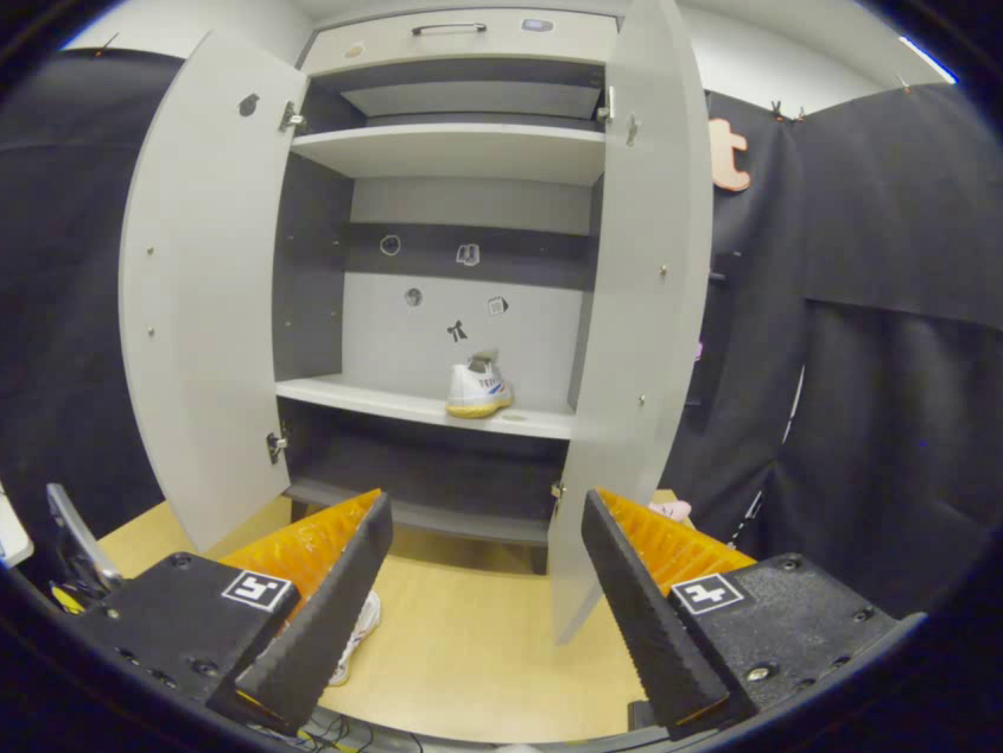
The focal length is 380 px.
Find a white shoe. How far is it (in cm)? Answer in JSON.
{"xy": [480, 393], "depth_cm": 49.0}
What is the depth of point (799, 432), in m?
0.807
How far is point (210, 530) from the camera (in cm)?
35.4
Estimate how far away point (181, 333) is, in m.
0.332
